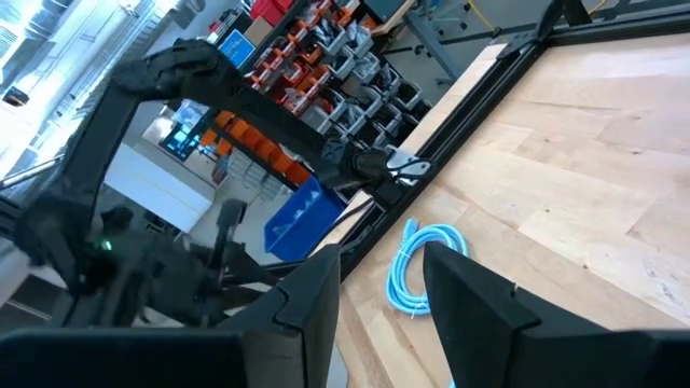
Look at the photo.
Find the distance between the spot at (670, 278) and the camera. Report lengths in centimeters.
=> 27.5 cm
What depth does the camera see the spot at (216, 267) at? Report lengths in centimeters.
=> 38.7 cm
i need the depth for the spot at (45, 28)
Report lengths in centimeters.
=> 314.0 cm
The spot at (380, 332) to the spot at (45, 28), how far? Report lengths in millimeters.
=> 4222 mm
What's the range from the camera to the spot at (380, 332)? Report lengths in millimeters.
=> 476 mm
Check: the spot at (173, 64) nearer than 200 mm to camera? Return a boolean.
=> False
